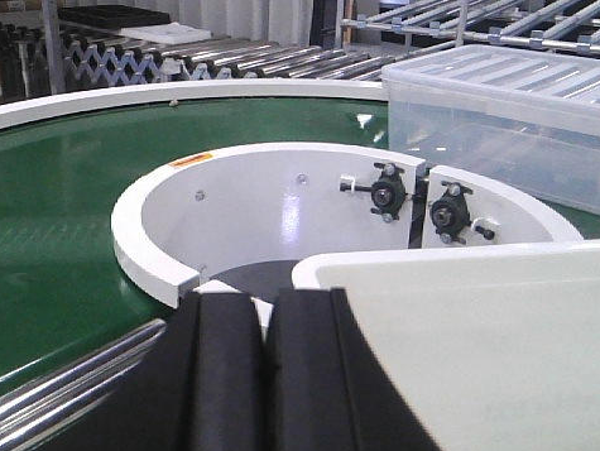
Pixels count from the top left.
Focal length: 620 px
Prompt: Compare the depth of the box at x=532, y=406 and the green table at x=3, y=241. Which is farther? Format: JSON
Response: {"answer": "green table"}

